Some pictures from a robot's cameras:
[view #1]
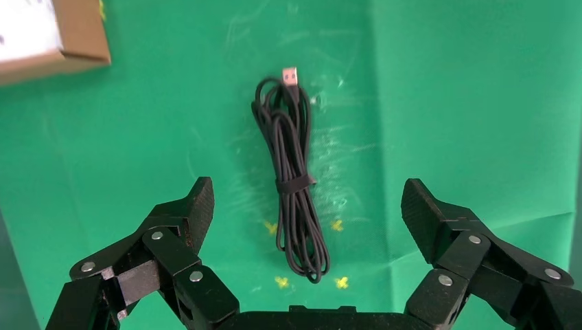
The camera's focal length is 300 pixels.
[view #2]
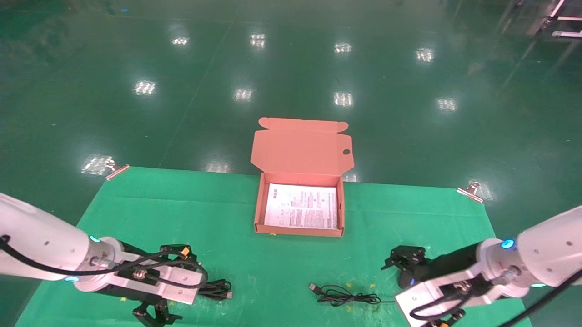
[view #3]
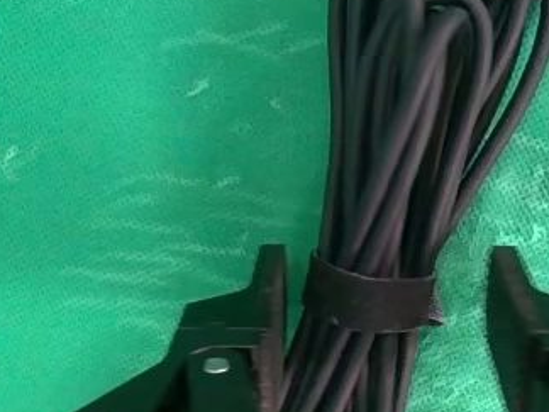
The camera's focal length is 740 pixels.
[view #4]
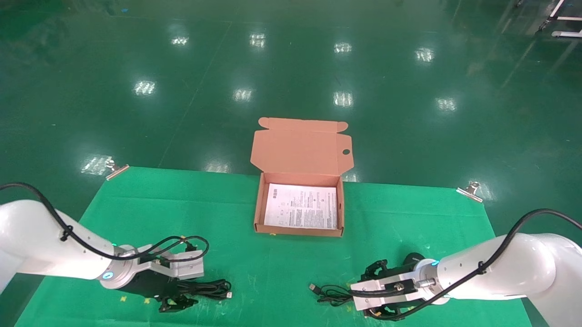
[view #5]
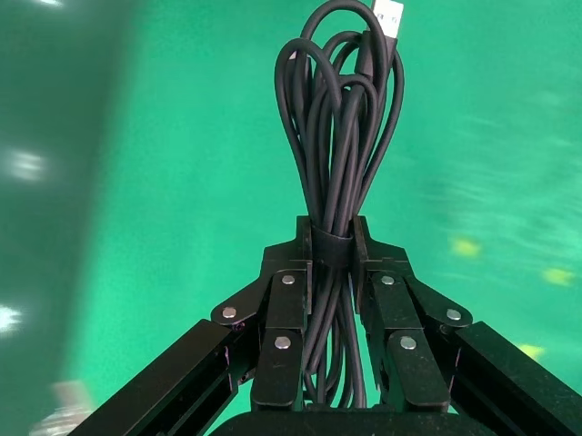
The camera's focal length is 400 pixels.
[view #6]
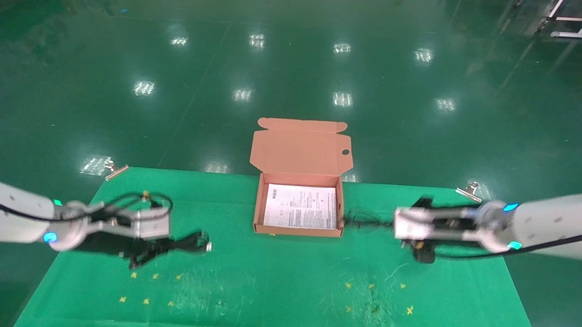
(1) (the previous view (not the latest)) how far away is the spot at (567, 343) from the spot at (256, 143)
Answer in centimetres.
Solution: 23.6 centimetres
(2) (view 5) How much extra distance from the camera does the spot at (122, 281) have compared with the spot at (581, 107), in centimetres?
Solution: 8.0 centimetres
